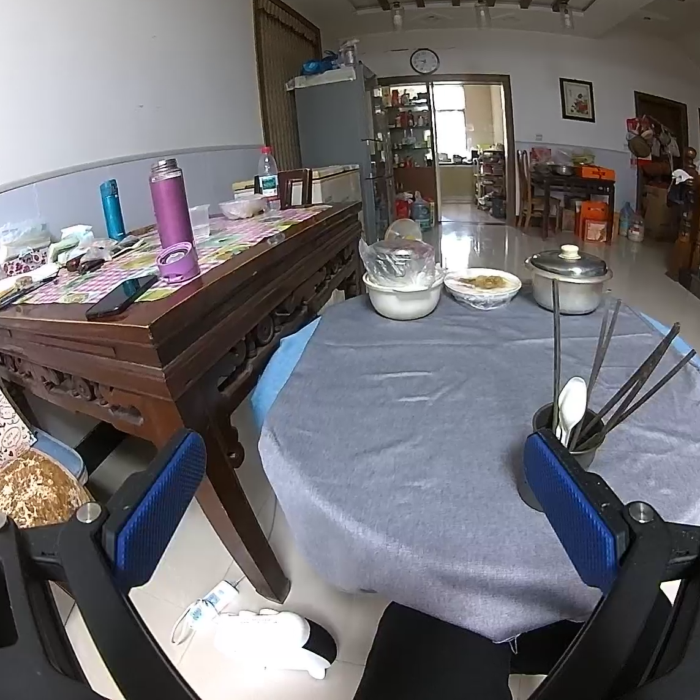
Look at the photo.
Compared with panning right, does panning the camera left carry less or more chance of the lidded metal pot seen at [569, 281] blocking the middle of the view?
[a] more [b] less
b
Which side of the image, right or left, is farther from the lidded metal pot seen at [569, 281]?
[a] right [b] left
b
